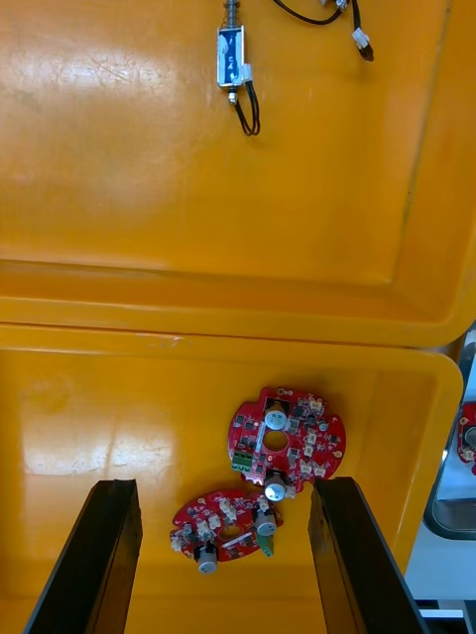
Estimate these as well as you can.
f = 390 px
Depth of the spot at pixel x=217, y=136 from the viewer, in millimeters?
245
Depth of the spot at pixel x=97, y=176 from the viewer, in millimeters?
249
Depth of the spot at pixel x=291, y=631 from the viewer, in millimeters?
340
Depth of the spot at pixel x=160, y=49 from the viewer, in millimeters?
229
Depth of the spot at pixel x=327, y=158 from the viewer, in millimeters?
253
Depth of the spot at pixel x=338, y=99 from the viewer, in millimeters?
242
